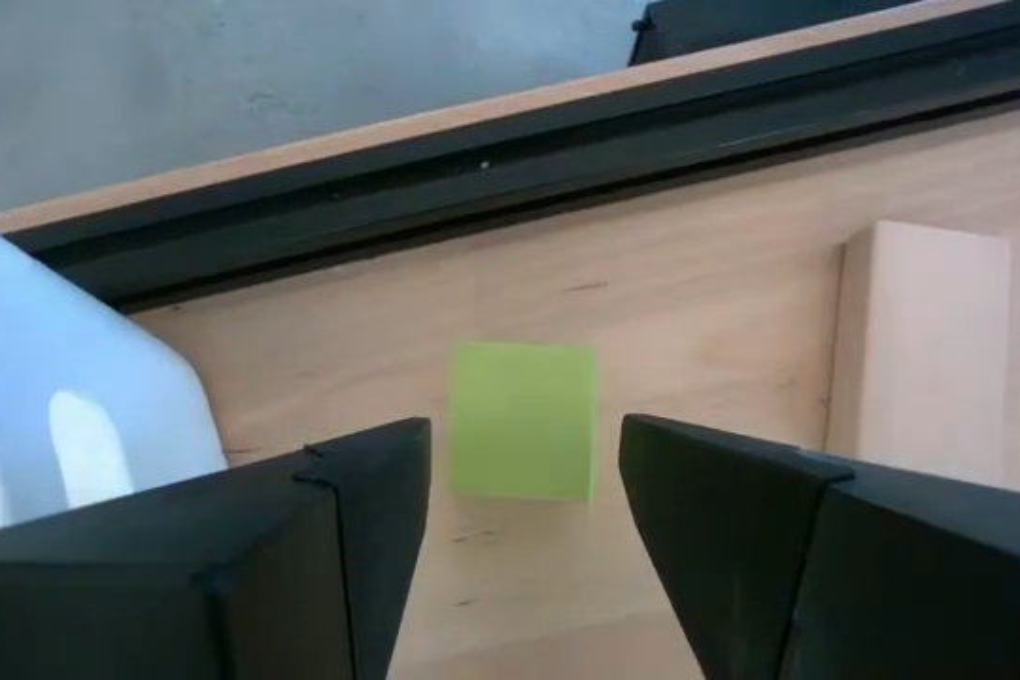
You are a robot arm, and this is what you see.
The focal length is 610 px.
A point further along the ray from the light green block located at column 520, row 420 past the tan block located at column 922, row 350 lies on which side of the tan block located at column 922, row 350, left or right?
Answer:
right
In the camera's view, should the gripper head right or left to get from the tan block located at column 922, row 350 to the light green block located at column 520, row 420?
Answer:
left
